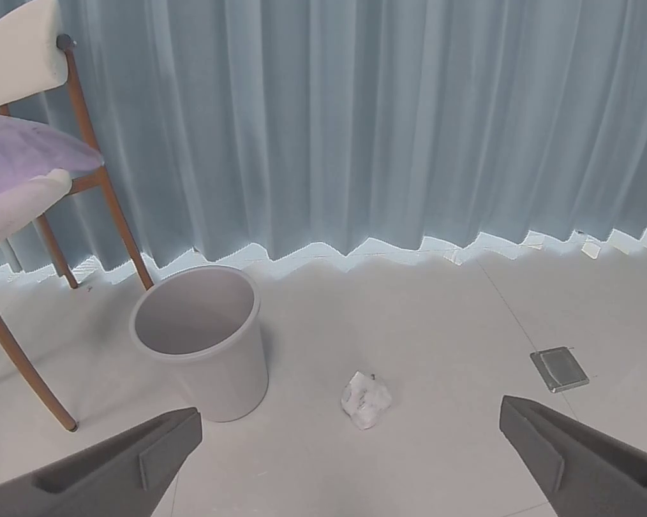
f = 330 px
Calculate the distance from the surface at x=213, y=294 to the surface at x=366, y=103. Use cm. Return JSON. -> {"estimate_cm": 55.6}
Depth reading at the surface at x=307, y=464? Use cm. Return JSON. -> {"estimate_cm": 51.5}
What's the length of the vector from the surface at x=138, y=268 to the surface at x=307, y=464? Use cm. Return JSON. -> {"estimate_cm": 63.0}
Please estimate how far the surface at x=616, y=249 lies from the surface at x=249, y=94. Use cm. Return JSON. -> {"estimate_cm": 130.7}
